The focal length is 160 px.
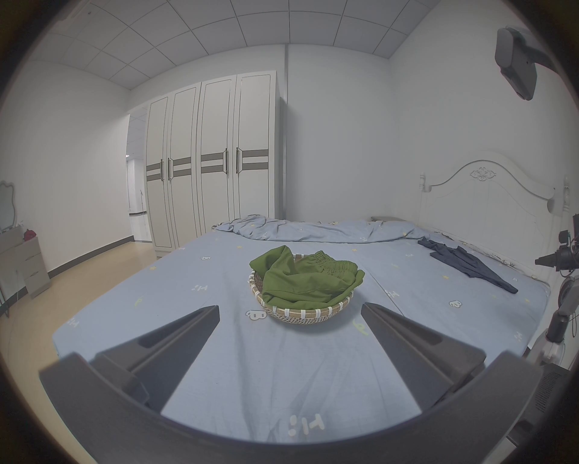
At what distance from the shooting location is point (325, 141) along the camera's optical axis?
1.718 metres

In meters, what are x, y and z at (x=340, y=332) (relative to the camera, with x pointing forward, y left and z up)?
(0.302, -0.112, -0.222)

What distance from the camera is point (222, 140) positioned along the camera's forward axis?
1.272 metres

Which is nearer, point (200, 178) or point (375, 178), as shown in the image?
point (200, 178)

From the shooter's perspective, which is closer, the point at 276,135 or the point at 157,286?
the point at 157,286

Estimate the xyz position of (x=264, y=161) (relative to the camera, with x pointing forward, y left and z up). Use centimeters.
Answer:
(132.9, 22.9, 64.4)

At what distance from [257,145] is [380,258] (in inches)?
51.68

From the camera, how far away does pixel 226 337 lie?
0.909 feet

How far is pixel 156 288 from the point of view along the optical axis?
0.402 meters

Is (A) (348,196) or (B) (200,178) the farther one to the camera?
(A) (348,196)

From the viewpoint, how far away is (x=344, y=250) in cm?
79.2

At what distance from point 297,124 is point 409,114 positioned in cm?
142.4

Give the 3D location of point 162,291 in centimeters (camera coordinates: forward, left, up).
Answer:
(39.3, 41.0, -19.0)

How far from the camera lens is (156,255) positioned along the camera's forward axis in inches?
64.40

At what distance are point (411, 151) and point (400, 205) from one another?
0.697 meters

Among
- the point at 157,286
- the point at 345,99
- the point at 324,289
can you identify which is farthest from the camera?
the point at 345,99

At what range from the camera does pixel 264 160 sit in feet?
4.354

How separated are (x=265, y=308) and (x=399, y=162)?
93.03 inches

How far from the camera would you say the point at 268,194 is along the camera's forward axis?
141.0cm

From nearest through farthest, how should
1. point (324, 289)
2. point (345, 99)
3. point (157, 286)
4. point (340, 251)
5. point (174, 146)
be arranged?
point (324, 289) < point (157, 286) < point (340, 251) < point (174, 146) < point (345, 99)

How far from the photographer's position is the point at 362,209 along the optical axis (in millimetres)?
1914

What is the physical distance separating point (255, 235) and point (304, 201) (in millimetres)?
1131

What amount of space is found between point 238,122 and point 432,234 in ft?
6.563
